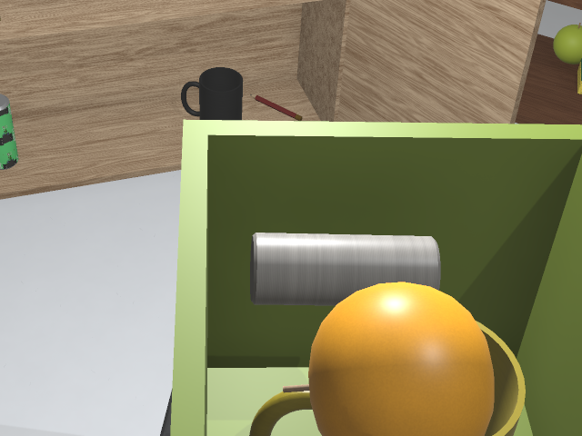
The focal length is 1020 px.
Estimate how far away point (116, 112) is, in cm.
194.1
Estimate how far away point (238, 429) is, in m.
0.55
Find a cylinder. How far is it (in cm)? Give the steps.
Location: (336, 265)
Opposite edges: (250, 268), (440, 271)
Apparent span = √((440 - 250)² + (271 - 268)²) = 190 px
Actual span ≈ 8.5 cm
Distance = focal length · actual span / apparent span = 1020 · 8.5 / 190 = 45.6 cm
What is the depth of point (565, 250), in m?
0.51
